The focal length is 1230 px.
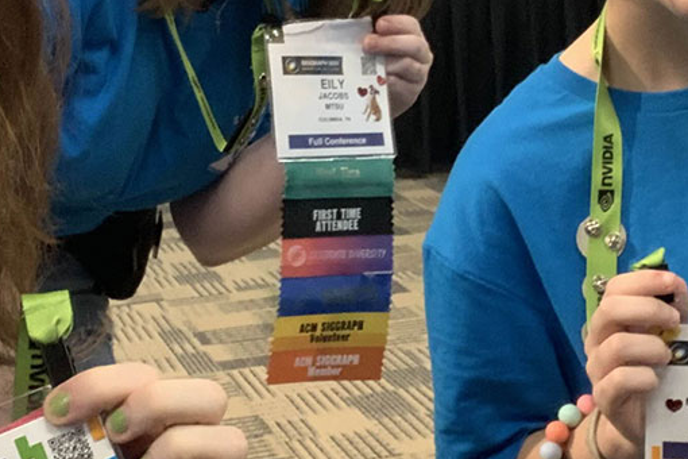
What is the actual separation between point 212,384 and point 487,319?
1.72ft

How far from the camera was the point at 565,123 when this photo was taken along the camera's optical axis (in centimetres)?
131

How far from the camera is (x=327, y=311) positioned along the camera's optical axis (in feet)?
5.12

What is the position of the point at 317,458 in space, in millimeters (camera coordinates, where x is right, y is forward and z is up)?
(-65, 3095, -566)

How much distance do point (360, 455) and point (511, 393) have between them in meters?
1.78

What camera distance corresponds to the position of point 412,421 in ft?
10.8

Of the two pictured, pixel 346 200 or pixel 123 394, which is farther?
pixel 346 200

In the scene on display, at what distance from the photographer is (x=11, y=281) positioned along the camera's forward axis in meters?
1.02

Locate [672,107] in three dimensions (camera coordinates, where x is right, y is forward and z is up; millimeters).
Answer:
(343, 1281, 128)

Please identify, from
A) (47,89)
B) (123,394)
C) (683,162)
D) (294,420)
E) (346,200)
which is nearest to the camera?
(123,394)

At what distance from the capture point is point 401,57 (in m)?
1.59

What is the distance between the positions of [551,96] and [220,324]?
281 cm

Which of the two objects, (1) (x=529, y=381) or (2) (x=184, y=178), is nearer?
(1) (x=529, y=381)

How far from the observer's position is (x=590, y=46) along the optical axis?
1.36 metres

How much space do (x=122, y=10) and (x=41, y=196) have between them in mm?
604

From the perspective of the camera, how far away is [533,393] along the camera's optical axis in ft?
4.55

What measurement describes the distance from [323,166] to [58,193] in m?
0.39

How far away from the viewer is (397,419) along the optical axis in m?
3.30

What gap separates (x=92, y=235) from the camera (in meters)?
1.88

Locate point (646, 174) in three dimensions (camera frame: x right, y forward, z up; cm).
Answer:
(32, 128, 6)

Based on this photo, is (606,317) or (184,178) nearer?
(606,317)

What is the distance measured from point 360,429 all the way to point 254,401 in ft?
1.10

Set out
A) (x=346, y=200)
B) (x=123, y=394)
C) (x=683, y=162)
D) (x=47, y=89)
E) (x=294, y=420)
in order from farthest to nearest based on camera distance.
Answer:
(x=294, y=420) → (x=346, y=200) → (x=683, y=162) → (x=47, y=89) → (x=123, y=394)
